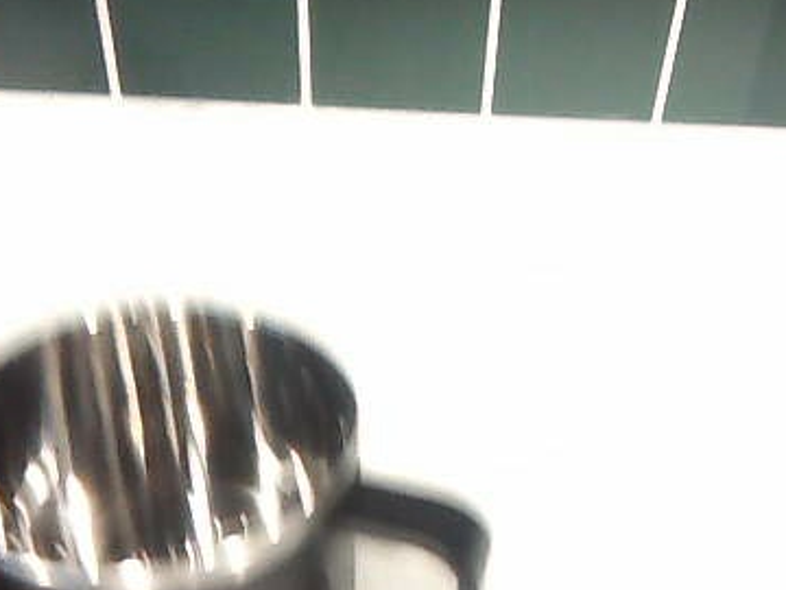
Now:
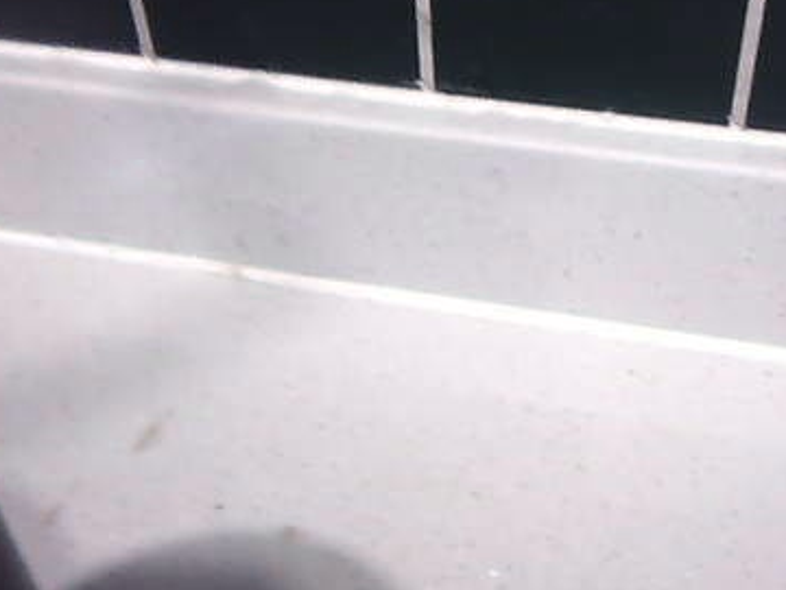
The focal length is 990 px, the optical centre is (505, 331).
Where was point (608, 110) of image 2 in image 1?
[414, 106]
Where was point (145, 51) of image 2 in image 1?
[114, 92]
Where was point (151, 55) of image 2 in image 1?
[119, 94]
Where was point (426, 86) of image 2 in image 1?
[305, 104]
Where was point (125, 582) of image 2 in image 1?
hidden
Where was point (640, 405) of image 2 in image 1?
[454, 270]
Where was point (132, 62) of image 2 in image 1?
[103, 95]
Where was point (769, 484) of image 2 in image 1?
[529, 298]
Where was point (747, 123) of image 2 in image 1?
[491, 108]
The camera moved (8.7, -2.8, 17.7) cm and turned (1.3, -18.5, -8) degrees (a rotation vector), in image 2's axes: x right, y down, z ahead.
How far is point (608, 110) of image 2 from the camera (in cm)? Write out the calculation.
Same point in image 1: (414, 106)
Lens distortion: small
Without the rotation = (414, 106) rotated by (-1.3, 18.5, 8) degrees = (769, 136)
Parallax in x = 769 − 608 = 161 px
Pixels from centre = 769 − 505 = 264 px
Depth = (focal length × move right − pixels from centre × move ahead) ÷ parallax = (990 × 8.7 − 264 × 17.7) ÷ 161 = (8613 − 4672.8) ÷ 161 = 3940.2 ÷ 161 = 24.5 cm
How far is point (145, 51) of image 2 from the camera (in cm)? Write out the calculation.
Same point in image 1: (114, 92)
Lens distortion: small
Without the rotation = (114, 92) rotated by (-1.3, 18.5, 8) degrees = (485, 103)
Parallax in x = 485 − 145 = 340 px
Pixels from centre = 485 − 505 = -20 px
Depth = (focal length × move right − pixels from centre × move ahead) ÷ parallax = (990 × 8.7 − (-20) × 17.7) ÷ 340 = (8613 − (-354)) ÷ 340 = 8967 ÷ 340 = 26.4 cm
